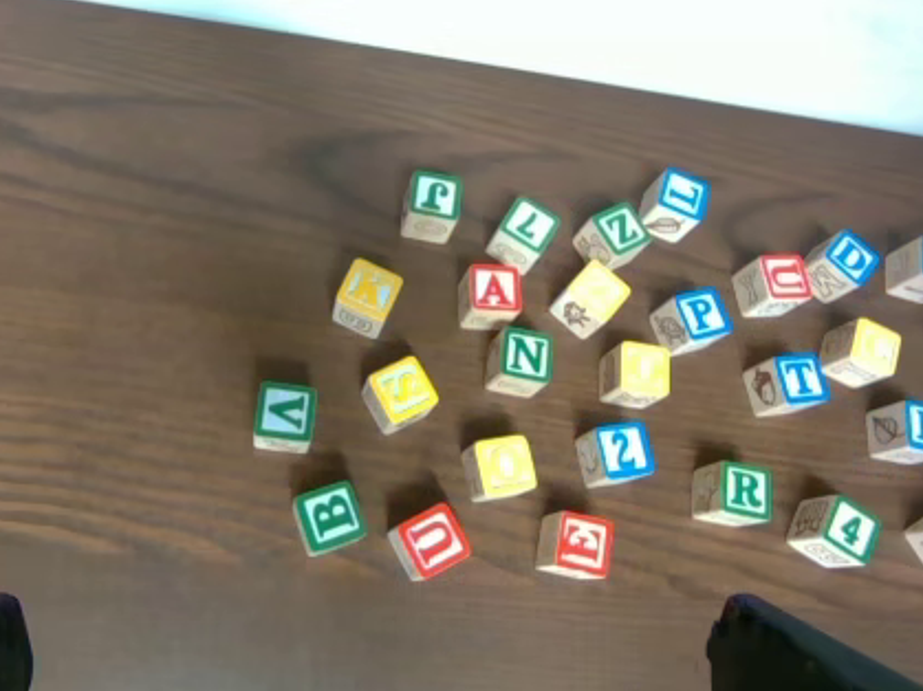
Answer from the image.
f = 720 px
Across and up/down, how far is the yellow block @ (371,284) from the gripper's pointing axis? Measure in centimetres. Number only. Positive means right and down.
(0.4, 5.6)
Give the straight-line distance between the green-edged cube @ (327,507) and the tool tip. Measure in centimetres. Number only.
27.3
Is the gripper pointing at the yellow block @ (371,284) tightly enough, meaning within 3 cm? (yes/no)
No
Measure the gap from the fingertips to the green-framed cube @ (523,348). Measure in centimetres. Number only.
32.8
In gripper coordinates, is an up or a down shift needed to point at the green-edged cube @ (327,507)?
down
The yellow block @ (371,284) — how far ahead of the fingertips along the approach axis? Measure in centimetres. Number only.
31.8
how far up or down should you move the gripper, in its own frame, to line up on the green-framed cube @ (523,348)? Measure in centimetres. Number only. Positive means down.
8.8
